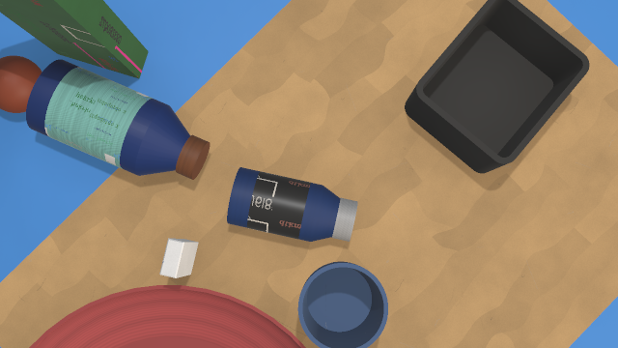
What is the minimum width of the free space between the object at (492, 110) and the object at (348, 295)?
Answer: 0.11 meters
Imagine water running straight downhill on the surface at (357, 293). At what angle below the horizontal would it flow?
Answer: 0 degrees
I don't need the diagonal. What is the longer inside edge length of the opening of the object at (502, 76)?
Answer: 0.09 meters
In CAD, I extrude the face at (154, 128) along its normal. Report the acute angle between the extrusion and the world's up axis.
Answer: 34 degrees
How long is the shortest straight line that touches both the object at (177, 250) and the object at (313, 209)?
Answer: 0.03 meters
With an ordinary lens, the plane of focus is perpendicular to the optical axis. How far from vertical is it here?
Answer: 84 degrees
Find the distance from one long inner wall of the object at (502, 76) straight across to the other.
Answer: 0.07 meters
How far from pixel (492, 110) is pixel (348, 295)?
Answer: 0.18 meters
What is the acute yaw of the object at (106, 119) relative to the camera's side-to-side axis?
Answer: 23 degrees
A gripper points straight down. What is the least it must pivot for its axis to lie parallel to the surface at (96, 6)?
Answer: 0 degrees
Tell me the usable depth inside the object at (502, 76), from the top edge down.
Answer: 0.06 meters
